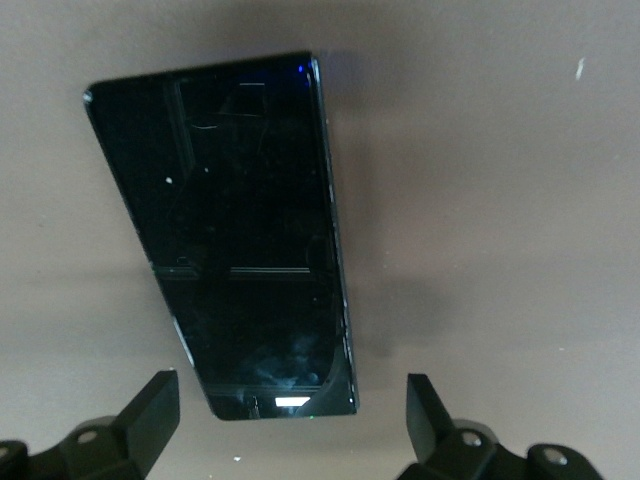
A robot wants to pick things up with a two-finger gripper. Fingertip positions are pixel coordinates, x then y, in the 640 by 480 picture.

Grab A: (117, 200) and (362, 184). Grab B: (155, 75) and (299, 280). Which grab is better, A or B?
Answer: A

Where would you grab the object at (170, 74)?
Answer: [[150, 282], [367, 262]]

